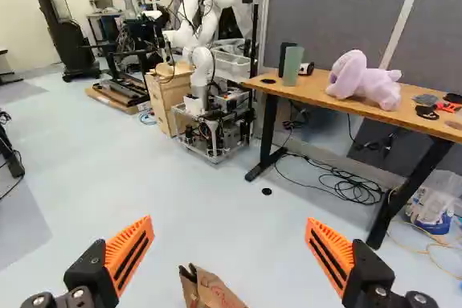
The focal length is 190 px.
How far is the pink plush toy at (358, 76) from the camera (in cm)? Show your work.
Actual size ≈ 28.8 cm
Opposite edges: (332, 70), (399, 86)
Apparent size = √((399 − 332)² + (86 − 70)²) = 69 px
Distance = focal length × actual size / apparent size = 190 × 28.8 / 69 = 79.3 cm
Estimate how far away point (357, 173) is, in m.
1.574
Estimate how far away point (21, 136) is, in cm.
204.6
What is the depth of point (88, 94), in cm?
284.0
